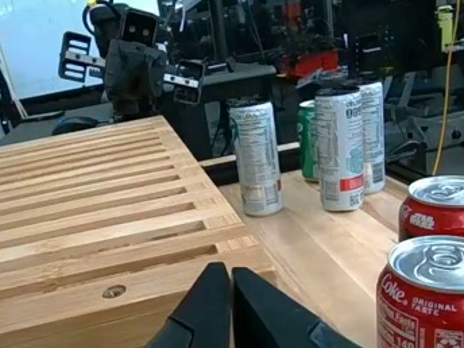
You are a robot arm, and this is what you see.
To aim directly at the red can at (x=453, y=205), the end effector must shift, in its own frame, down.
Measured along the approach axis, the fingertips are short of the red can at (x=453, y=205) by 0.158 meters.
